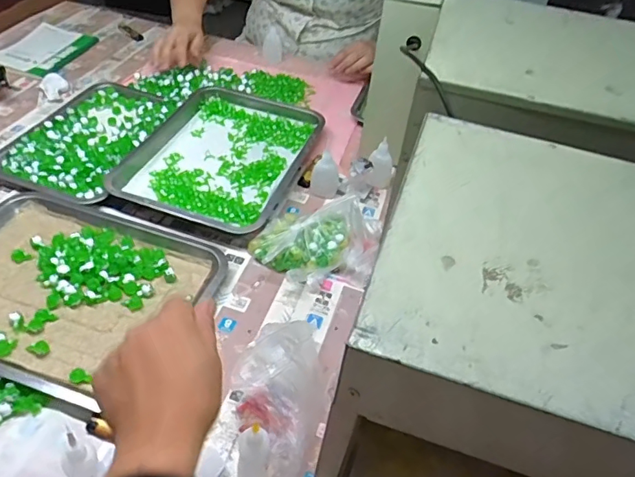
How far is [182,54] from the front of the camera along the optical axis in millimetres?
974

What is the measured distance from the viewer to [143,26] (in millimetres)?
1181

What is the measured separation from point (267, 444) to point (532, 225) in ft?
0.997

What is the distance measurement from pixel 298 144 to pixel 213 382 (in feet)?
1.952

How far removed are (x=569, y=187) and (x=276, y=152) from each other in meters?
0.549

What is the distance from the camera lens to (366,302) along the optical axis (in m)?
0.317

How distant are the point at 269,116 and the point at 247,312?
434 millimetres

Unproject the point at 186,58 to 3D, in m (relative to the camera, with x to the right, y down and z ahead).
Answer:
(-0.259, -0.355, 0.984)

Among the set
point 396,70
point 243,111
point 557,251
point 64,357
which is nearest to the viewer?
point 557,251

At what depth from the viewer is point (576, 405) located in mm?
276

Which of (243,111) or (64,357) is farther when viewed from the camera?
(243,111)

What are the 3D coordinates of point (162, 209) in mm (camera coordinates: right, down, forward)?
(-226, -43, 727)

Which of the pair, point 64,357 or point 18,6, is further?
point 18,6

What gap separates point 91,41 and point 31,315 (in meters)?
0.741

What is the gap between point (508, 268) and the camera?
0.345 m

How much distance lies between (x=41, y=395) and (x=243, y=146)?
509mm

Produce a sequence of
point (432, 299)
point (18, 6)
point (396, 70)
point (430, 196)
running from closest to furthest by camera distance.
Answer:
point (432, 299)
point (430, 196)
point (396, 70)
point (18, 6)

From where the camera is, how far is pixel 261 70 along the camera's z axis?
105.7cm

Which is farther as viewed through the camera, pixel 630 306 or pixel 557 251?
pixel 557 251

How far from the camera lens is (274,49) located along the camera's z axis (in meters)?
1.098

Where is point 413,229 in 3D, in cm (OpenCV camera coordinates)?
(7.1, -0.6, 36.6)

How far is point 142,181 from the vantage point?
80.0 centimetres

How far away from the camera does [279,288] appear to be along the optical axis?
681 millimetres
